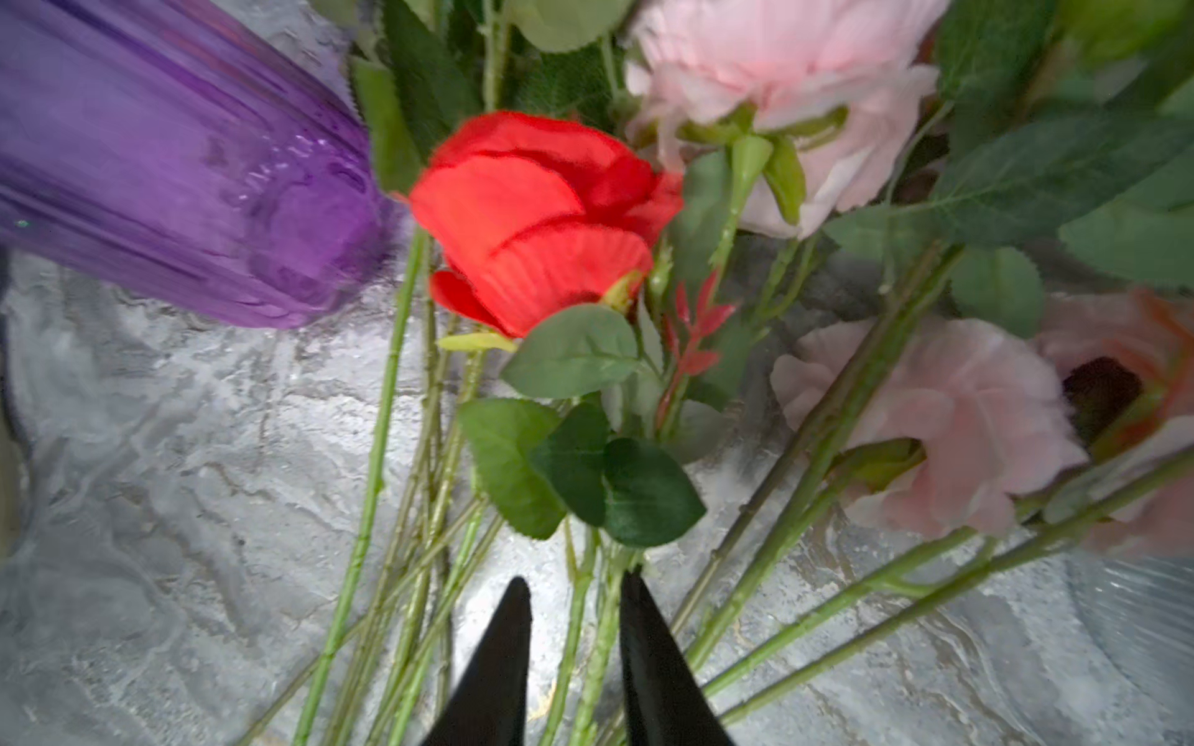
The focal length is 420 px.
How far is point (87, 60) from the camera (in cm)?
10.1
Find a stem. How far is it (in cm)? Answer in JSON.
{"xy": [392, 382], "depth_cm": 19.8}
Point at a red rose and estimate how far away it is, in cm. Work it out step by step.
Pixel: (545, 208)
Edge pixels: (424, 172), (630, 272)
Size in pixels = √((630 - 424)² + (272 - 172)²) = 229 px
Real size ≈ 5.4 cm
Distance from the camera = focal length × real size / size in pixels = 420 × 5.4 / 229 = 9.9 cm
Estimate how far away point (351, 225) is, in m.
0.18
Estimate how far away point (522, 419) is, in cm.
12.1
